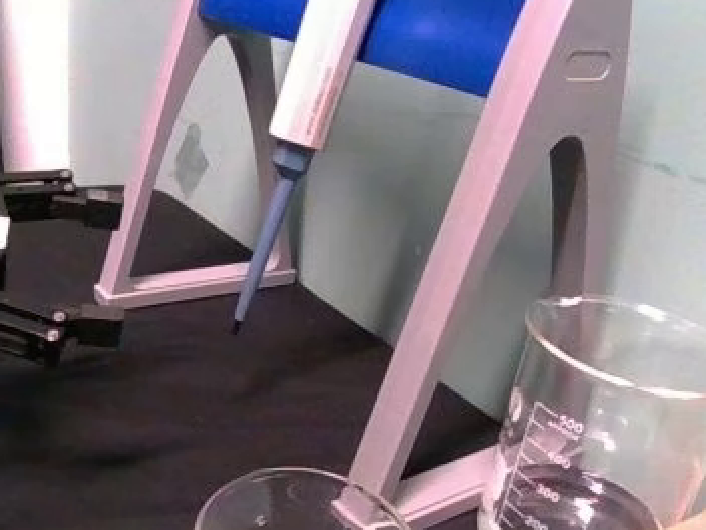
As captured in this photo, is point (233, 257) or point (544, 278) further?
point (233, 257)

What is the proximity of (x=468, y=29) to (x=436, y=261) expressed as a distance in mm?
103

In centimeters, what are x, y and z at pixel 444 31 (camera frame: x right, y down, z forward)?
(4.0, -10.3, 36.7)

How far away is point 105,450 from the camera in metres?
0.404

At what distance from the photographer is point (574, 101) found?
0.336 meters

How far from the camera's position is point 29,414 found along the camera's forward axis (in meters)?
0.423

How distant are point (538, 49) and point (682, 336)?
0.499ft

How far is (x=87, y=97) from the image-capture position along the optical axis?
0.985m

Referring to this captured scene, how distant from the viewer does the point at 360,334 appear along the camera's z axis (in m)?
0.585

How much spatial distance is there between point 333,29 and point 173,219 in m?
0.414

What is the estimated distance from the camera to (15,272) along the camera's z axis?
595 millimetres

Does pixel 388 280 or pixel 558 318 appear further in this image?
pixel 388 280

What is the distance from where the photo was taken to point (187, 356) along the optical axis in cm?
51.4

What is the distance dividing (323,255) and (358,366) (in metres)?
0.125

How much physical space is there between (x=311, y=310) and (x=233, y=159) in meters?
0.196

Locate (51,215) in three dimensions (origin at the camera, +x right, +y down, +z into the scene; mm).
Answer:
(-147, -24, 377)

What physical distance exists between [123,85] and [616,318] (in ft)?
2.227

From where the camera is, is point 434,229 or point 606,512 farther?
point 434,229

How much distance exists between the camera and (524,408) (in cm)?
34.7

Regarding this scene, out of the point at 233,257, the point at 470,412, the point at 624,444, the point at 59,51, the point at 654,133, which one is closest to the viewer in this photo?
the point at 624,444

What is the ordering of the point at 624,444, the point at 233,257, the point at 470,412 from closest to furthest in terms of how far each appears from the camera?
1. the point at 624,444
2. the point at 470,412
3. the point at 233,257

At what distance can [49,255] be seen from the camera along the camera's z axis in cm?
63.1

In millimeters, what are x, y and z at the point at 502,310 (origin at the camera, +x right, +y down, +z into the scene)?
(91, 29, 498)
